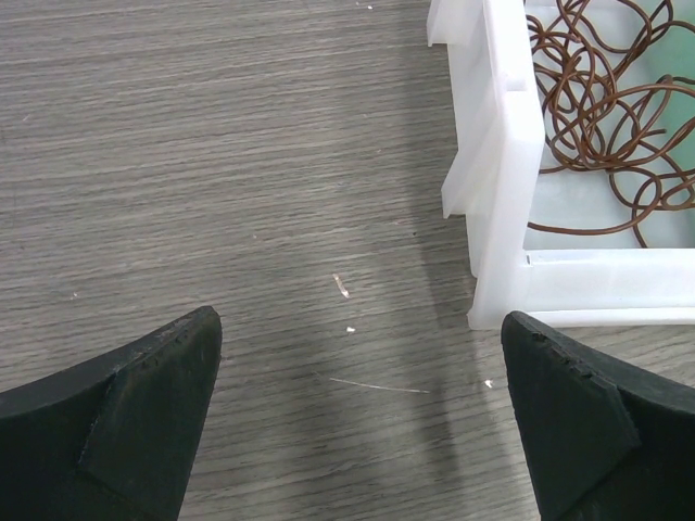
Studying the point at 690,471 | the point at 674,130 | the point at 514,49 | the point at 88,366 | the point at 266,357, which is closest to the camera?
the point at 690,471

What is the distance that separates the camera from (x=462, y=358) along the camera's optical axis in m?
0.176

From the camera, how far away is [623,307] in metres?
0.148

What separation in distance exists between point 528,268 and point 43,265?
0.177 m

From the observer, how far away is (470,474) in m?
0.162

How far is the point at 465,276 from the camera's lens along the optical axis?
0.187 metres

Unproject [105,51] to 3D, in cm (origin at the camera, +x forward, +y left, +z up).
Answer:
(22.0, 11.1, 9.6)

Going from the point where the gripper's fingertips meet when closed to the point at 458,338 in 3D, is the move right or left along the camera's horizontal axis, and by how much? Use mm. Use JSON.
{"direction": "right", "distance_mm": 38}

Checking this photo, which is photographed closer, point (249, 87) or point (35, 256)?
point (35, 256)

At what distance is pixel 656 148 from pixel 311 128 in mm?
154

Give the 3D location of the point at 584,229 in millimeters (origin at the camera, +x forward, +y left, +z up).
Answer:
(182, -95, 12)

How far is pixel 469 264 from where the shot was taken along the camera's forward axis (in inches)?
7.42

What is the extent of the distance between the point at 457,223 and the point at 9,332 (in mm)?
176

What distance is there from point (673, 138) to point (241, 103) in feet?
0.616

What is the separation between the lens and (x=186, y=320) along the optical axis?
136 mm

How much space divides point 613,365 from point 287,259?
124mm

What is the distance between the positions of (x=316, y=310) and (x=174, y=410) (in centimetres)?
7.5

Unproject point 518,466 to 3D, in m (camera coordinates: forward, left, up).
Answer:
(0.163, -0.061, -0.073)

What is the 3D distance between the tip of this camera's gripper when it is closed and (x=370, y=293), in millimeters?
35

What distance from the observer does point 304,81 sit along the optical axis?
217mm

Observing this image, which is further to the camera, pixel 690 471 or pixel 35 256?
pixel 35 256

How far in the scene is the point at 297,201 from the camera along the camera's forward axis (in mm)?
197

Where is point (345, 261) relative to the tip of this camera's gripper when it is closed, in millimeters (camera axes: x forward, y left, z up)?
(39, 5, 19)

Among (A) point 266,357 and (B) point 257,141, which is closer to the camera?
(A) point 266,357

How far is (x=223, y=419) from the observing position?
16.7 centimetres

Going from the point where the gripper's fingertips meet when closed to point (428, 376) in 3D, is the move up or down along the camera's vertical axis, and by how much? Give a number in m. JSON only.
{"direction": "down", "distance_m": 0.024}

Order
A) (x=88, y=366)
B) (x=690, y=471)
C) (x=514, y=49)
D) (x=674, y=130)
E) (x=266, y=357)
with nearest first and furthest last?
(x=690, y=471), (x=88, y=366), (x=514, y=49), (x=266, y=357), (x=674, y=130)
